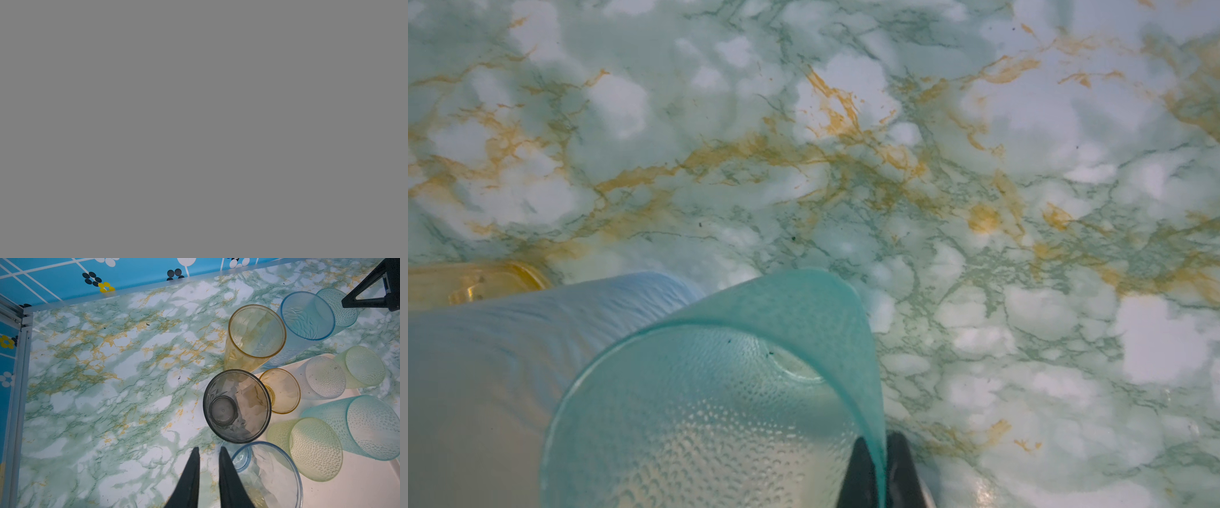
From the camera, how far is pixel column 1124, row 487? Answer in inches. A rough figure will do. 7 in
From the camera, how far is pixel column 1197, row 186? Answer in inches. A rough figure will do. 6 in
From the camera, how far is pixel column 1134, row 459? Answer in inches. A rough figure will do. 7 in
From the camera, how far is pixel column 1089, row 203? Answer in inches. A rough figure will do. 7 in
From the camera, how far is pixel column 856, row 180? Answer in inches. A rough figure will do. 7 in
From the camera, how far is pixel column 432, row 203? Answer in inches. A rough figure will do. 10 in
Find the depth of pixel column 671, row 101. Answer in inches. A rough figure will do. 8 in
